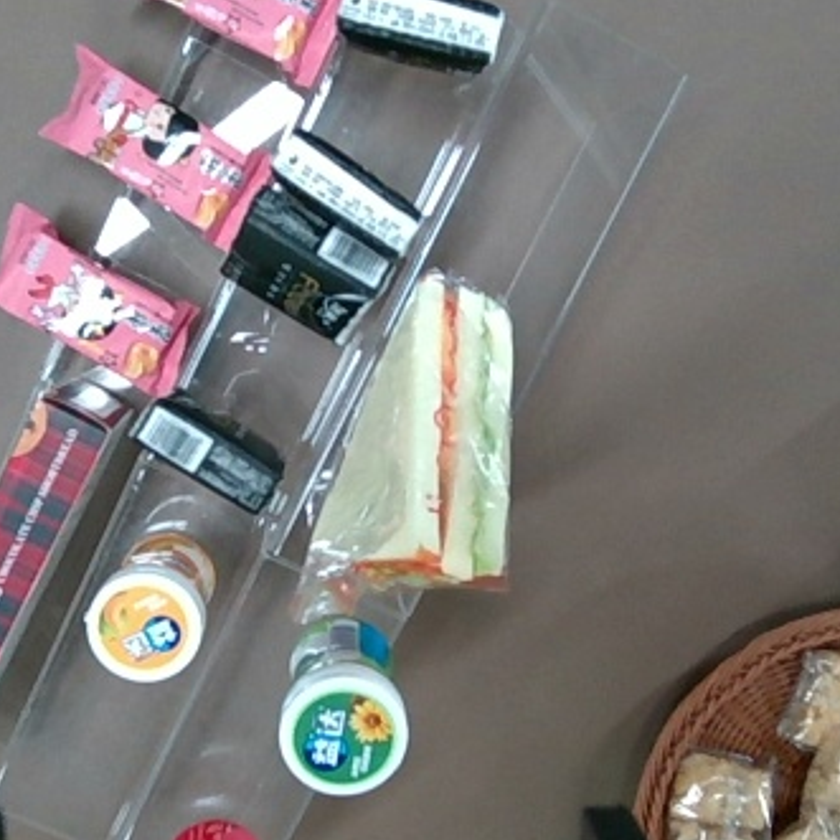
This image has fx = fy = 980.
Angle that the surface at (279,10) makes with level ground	3°
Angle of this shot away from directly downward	9°
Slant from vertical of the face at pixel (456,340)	43°
